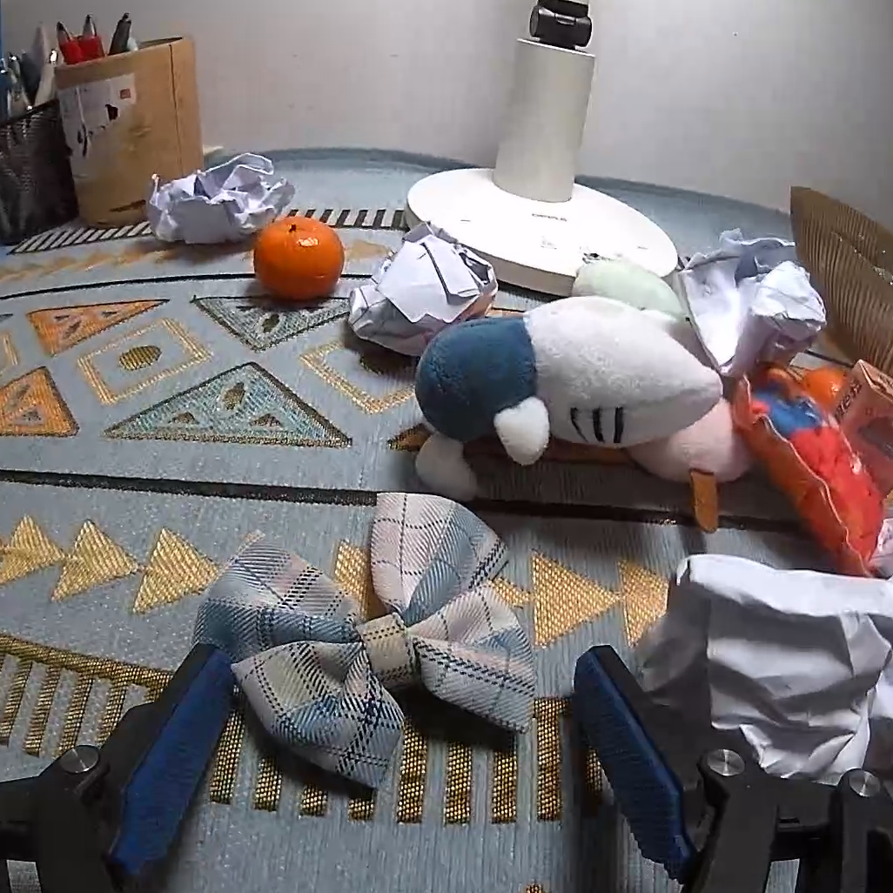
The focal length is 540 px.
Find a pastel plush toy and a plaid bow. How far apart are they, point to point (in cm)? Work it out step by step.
Pastel plush toy: at (580, 369), depth: about 12.0 cm
Plaid bow: at (319, 672), depth: about 10.8 cm
Difference across the image: about 9.1 cm
Depth difference = 12.0 - 10.8 = 1.2 cm
Straight-line distance = sqrt(difference across the image^2 + depth difference^2) = sqrt(9.1^2 + 1.2^2) = 9.2 cm
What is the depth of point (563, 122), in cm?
23.2
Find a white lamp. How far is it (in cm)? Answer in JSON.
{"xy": [523, 212], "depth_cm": 25.7}
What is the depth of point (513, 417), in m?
0.129
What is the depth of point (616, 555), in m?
0.146
